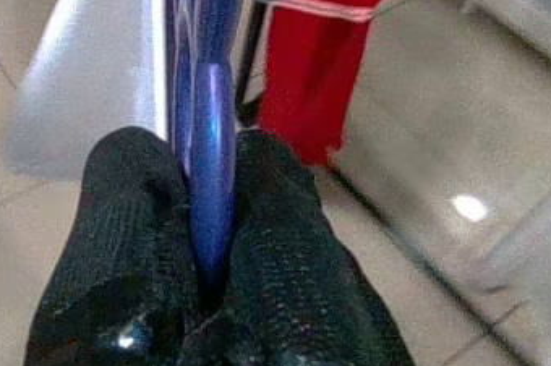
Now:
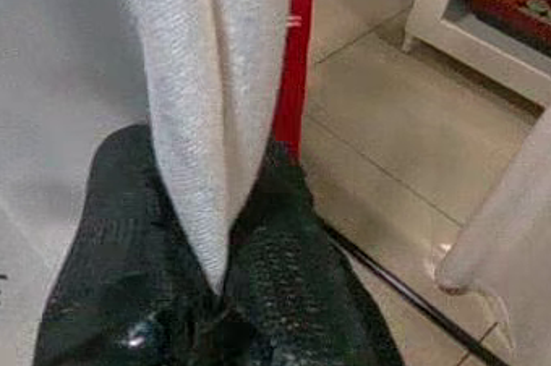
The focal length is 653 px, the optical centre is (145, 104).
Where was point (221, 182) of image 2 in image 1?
moved
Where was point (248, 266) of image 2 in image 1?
on the gripper
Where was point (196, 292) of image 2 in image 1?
on the gripper
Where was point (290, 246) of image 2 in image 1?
on the gripper
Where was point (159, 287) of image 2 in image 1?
on the gripper
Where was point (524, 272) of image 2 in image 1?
out of view
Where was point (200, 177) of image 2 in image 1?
moved
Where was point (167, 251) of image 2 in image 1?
on the gripper
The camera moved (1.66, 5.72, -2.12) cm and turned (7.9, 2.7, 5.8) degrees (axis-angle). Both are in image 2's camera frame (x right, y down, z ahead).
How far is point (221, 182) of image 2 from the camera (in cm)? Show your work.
In image 1: it moved, so can't triangulate
Estimated depth ≈ 6.3 cm
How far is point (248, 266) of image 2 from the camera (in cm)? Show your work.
In image 1: it moves with the camera, so can't triangulate
Estimated depth ≈ 6.1 cm
